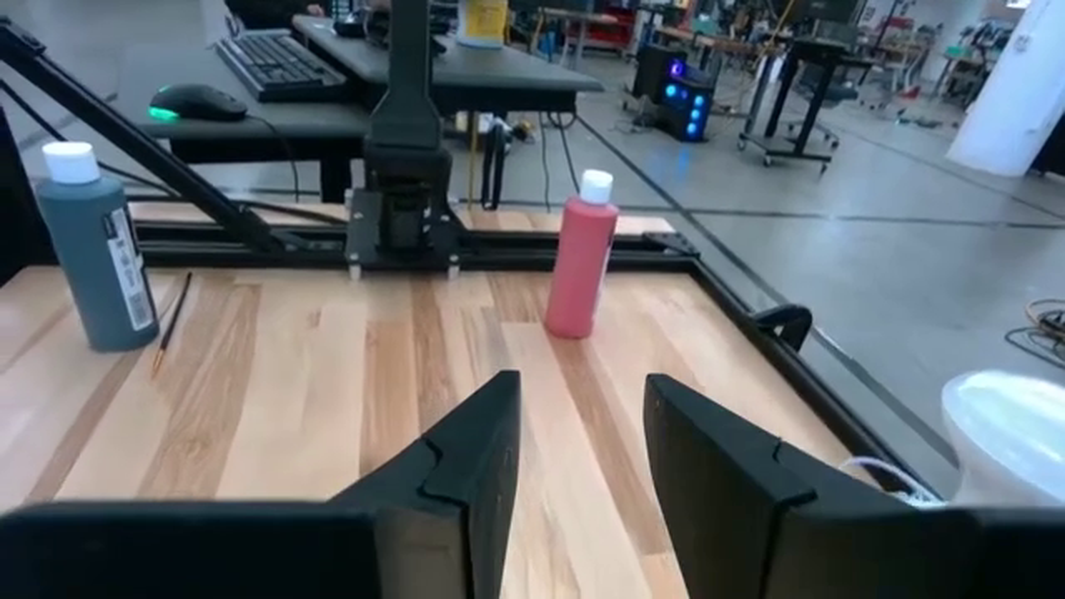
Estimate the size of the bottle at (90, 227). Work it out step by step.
True size ≈ 16.4 cm
Opposite edges: (62, 142), (131, 348)
Size in pixels = √((131 - 62)² + (348 - 142)²) = 217 px
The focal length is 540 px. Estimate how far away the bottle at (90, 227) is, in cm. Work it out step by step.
Distance from the camera = focal length × true size / size in pixels = 540 × 16.4 / 217 = 40.8 cm
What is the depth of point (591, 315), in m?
0.547
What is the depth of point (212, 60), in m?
1.078
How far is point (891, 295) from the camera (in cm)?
283.1
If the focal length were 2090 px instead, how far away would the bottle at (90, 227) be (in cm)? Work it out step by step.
Distance from the camera = focal length × true size / size in pixels = 2090 × 16.4 / 217 = 158.0 cm
